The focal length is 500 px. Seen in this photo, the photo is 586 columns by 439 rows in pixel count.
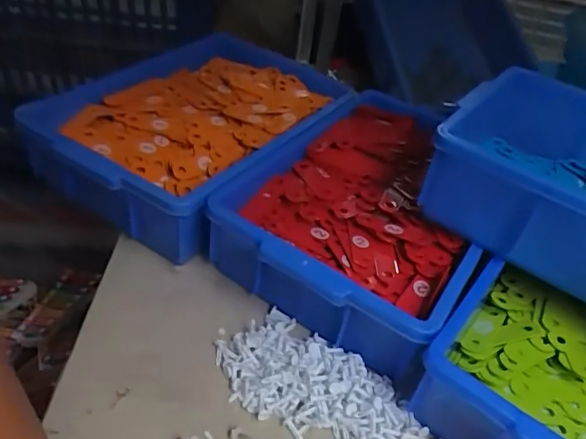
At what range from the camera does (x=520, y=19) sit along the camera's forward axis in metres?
0.98

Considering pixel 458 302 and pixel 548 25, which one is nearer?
pixel 458 302

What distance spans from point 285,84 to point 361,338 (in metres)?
0.38

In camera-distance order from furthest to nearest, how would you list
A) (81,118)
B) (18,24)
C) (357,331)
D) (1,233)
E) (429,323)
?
(1,233) → (18,24) → (81,118) → (357,331) → (429,323)

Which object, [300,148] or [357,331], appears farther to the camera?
[300,148]

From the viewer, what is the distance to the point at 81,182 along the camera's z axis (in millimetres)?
504

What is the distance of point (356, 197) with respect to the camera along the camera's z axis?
54.3 cm

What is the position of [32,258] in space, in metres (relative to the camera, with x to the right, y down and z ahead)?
(-0.541, 0.081, 1.032)

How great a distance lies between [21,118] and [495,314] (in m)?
0.52

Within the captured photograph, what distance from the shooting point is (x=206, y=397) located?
43.0 cm

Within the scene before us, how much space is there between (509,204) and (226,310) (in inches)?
11.07

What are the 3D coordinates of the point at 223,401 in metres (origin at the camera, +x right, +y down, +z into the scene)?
(-0.060, 0.157, 0.429)

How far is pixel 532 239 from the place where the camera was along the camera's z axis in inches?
16.94

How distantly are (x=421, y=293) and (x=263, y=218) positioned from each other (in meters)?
0.17

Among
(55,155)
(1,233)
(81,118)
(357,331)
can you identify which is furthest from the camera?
(1,233)

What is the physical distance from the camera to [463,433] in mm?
402

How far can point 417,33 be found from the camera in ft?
3.27

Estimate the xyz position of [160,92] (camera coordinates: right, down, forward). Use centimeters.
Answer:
(-16.3, -15.7, 61.3)

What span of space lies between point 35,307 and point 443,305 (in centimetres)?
87.5

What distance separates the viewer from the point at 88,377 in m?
0.42

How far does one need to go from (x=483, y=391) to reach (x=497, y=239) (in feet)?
0.50

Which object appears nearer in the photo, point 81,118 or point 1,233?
point 81,118

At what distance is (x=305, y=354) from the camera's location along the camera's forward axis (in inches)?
17.54
